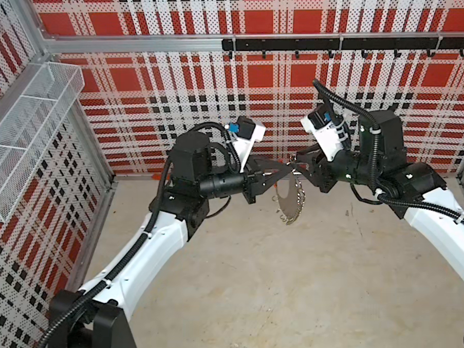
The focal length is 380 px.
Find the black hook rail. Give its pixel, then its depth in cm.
(431, 44), 90.4 cm
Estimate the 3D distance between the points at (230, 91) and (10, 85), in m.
0.519
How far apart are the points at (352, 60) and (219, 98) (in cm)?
38.2
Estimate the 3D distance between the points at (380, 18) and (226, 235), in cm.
69.1
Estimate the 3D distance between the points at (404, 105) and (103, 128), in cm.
90.5
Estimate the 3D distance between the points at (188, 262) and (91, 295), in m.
0.576
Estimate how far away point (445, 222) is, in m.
0.520
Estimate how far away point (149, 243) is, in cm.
54.5
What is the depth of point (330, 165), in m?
0.676
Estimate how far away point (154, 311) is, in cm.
94.7
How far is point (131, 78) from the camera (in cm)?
102.0
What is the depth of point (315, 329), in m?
0.909
